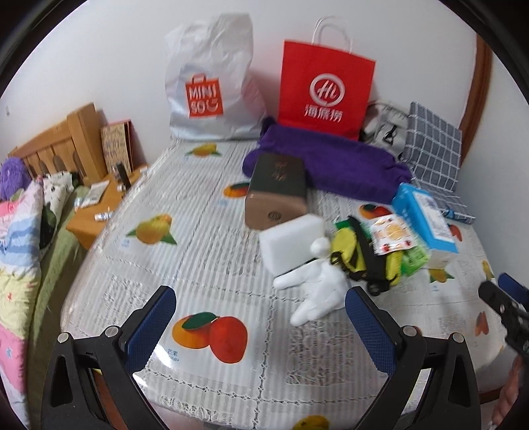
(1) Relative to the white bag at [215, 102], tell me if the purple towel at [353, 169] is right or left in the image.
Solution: right
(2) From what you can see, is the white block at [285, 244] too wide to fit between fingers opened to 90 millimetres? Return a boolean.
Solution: false
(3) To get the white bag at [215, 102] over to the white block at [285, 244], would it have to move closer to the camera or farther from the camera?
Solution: closer
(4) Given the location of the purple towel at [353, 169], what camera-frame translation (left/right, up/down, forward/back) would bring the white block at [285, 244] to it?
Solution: 189 millimetres to the right, 157 millimetres up and 200 millimetres forward
